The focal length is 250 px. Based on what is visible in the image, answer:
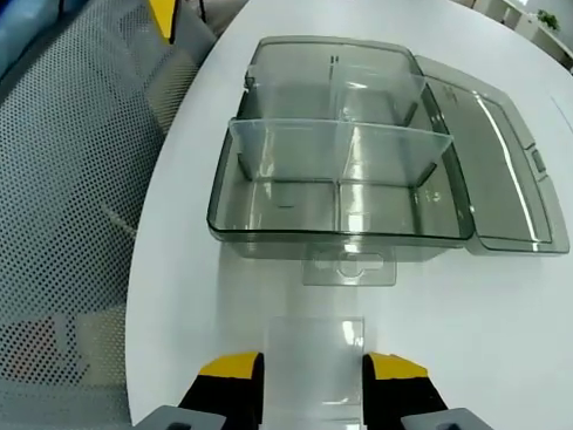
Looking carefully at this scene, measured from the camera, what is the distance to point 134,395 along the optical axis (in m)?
0.107

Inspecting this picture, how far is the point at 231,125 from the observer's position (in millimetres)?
112

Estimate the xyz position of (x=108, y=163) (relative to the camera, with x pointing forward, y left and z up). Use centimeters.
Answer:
(18.2, 16.4, 5.2)

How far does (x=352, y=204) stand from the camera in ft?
0.473

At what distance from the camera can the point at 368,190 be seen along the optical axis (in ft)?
0.485

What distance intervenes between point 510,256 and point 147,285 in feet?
0.817

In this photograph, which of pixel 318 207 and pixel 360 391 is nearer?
pixel 360 391

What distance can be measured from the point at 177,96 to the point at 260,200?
182 millimetres

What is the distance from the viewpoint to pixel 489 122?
139mm

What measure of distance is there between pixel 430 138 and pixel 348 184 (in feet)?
0.197

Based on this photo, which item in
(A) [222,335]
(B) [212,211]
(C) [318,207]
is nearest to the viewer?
(B) [212,211]

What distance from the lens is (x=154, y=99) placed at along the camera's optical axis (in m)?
0.214

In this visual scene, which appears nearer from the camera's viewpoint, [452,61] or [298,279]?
[298,279]

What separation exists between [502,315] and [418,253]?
0.087 m

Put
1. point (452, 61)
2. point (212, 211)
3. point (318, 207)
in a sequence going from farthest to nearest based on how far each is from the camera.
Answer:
point (452, 61), point (318, 207), point (212, 211)

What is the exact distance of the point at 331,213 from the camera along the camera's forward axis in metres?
0.143

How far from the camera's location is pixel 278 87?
0.196m

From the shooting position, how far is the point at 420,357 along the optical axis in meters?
0.105

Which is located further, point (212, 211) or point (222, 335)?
point (222, 335)

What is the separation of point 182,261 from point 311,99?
15.3cm

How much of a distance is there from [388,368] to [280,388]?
0.062 m

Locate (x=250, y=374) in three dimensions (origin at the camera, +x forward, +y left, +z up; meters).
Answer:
(0.081, 0.016, -0.061)

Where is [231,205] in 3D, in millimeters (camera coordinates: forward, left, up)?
(123, 28, 5)
